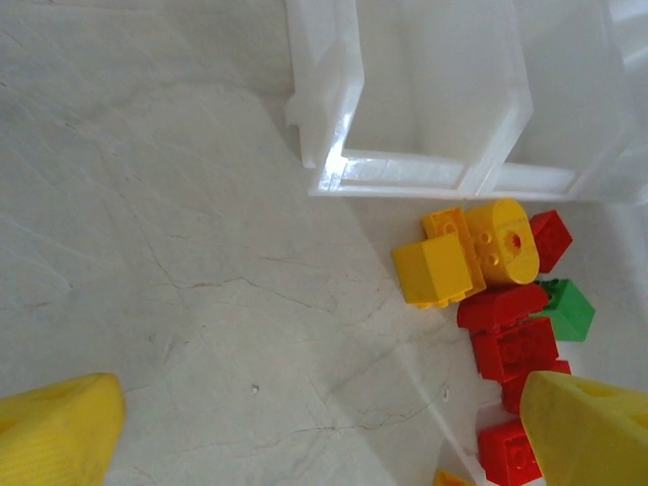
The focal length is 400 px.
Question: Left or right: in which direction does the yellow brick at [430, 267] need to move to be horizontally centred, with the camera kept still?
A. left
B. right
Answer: A

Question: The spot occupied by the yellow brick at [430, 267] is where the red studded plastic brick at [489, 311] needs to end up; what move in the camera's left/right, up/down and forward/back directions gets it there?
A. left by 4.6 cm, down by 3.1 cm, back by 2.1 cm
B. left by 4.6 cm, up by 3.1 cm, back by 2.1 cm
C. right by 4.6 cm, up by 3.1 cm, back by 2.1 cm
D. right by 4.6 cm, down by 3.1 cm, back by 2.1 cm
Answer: B

